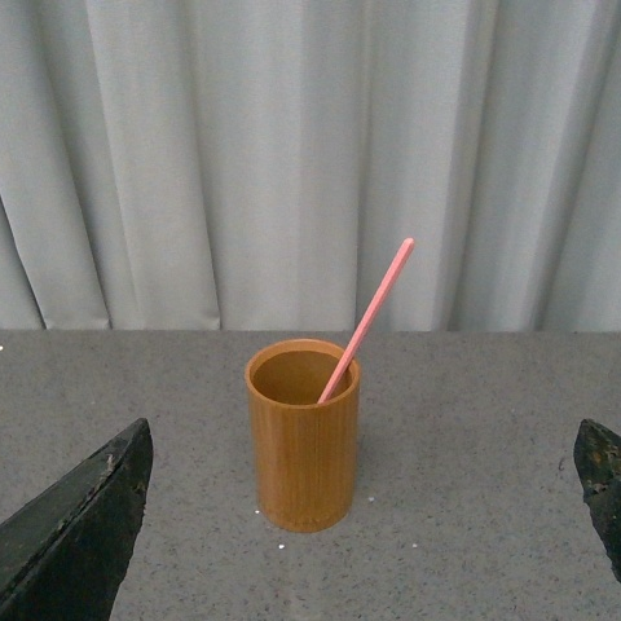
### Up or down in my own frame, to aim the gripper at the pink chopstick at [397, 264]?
down

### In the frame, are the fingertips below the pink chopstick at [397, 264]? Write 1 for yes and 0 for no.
1

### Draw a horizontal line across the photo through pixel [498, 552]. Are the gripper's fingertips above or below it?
above

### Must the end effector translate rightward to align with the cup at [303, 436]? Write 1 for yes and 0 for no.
0

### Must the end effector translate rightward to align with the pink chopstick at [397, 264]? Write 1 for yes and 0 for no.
1

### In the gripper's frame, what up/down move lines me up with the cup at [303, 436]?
175 mm down

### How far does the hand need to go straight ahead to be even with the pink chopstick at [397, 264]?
about 254 mm

